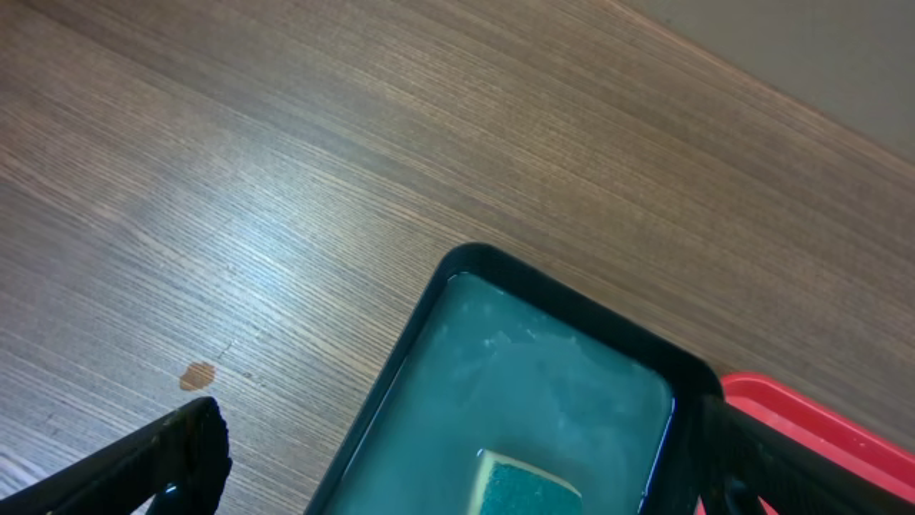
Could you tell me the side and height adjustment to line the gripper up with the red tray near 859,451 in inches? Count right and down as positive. [+10.6, +7.0]
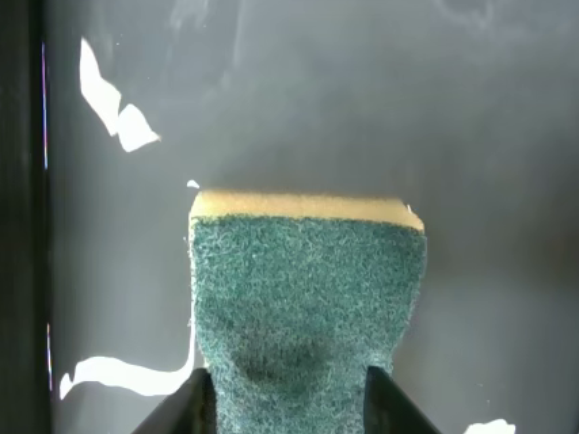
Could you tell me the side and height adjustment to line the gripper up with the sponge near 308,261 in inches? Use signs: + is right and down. [+0.2, -1.0]
